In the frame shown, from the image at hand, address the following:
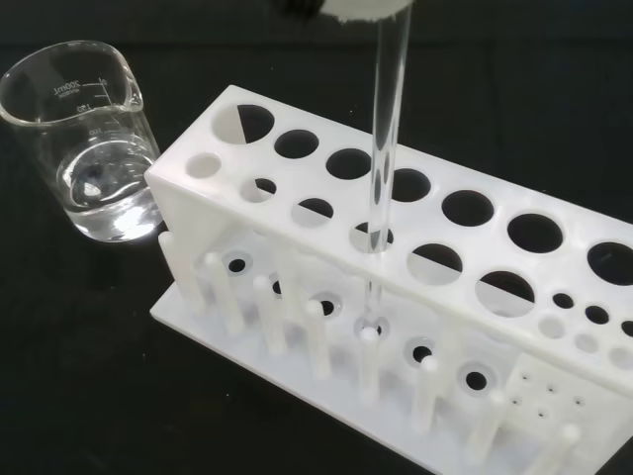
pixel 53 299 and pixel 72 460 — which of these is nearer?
pixel 72 460

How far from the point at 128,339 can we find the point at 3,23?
342 mm

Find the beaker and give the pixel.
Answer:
[88,139]

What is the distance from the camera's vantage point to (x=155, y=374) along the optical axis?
31.5 cm

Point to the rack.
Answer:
(395, 296)

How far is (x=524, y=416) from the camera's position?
10.75 inches

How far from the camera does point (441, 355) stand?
0.846ft

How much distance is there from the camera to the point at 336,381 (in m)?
0.299

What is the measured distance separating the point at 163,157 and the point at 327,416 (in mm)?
147

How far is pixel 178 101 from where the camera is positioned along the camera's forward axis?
0.441m

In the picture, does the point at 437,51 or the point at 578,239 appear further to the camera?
the point at 437,51

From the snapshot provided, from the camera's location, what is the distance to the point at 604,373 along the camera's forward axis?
0.208 metres

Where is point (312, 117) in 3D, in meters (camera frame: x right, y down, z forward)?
(-0.004, -0.059, 0.295)

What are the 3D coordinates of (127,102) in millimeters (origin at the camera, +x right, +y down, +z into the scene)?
(-97, -69, 307)

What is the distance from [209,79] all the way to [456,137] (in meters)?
0.188

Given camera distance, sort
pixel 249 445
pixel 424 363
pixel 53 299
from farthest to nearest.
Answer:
1. pixel 53 299
2. pixel 249 445
3. pixel 424 363

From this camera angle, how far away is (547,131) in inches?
15.81

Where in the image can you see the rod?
[385,168]

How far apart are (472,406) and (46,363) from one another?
0.219m

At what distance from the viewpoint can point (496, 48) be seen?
1.495 feet
